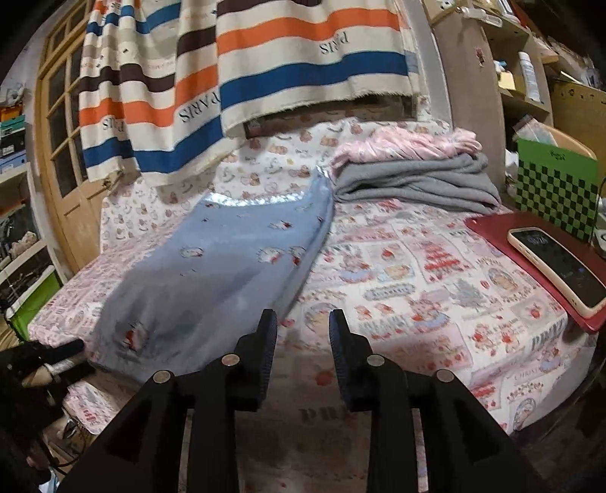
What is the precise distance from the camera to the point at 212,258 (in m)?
0.24

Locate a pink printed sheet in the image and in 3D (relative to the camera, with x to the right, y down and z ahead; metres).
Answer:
(417,284), at (0.097, 0.025, 0.180)

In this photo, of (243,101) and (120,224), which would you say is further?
(120,224)

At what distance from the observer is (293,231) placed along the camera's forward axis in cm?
28.7

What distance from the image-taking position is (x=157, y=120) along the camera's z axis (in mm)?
443

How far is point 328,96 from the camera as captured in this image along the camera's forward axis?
0.50 m

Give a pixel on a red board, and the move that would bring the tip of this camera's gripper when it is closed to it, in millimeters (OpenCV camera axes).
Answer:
(492, 228), offset (248, -72, 99)

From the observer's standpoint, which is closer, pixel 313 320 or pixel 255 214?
pixel 313 320

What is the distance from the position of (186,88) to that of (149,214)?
0.41 m

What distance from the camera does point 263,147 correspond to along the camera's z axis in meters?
0.54

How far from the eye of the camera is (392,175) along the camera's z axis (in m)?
0.34

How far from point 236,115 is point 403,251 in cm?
43.1

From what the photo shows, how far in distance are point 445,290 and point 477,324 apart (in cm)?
4.4

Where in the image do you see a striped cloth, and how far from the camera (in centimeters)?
(246, 83), 39.9 centimeters

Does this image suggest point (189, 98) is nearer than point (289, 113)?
Yes

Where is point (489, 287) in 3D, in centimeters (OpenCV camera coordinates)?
(16.1, 2.8, 15.2)

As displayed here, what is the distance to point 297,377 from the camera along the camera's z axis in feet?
0.42

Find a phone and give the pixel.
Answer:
(561, 266)

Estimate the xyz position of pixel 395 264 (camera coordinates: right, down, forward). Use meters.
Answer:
(0.086, 0.008, 0.206)

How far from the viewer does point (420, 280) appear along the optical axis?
0.18m

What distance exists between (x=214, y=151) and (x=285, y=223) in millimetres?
359
